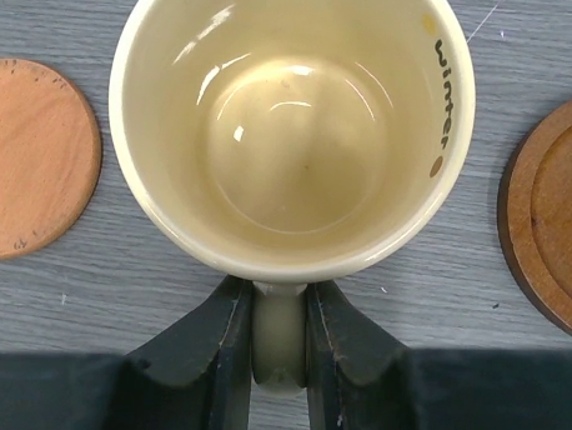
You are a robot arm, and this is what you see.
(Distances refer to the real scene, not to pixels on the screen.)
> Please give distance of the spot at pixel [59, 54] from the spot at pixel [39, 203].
0.071 m
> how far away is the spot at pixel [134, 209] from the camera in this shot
0.214 m
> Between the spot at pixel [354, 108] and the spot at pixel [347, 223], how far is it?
0.032 m
